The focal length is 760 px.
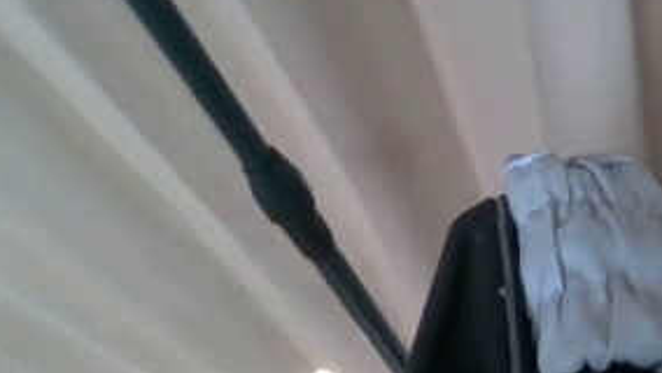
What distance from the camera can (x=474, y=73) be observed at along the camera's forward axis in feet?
2.28

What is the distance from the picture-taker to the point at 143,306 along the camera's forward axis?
1076 mm

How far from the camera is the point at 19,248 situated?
99.0cm

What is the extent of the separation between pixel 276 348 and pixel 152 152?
0.51 m

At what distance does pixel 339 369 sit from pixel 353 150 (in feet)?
1.76

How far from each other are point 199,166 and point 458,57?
0.27m

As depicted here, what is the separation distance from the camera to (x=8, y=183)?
0.87 metres

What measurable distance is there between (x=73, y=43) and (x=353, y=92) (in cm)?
22.3

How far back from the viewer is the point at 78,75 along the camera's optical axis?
68.6cm

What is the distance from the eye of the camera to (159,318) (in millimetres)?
1100

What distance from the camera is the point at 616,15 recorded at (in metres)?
0.49

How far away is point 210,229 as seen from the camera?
86.7 cm

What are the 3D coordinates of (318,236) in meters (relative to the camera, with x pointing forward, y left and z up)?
(0.534, 0.008, -0.035)

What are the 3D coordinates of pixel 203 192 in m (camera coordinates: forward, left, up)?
(0.802, 0.124, -0.008)

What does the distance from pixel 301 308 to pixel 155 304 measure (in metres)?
0.21

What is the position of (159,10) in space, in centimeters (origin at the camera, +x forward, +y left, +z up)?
(40.3, 8.2, 8.6)

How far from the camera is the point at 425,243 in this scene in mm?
848

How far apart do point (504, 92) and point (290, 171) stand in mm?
283
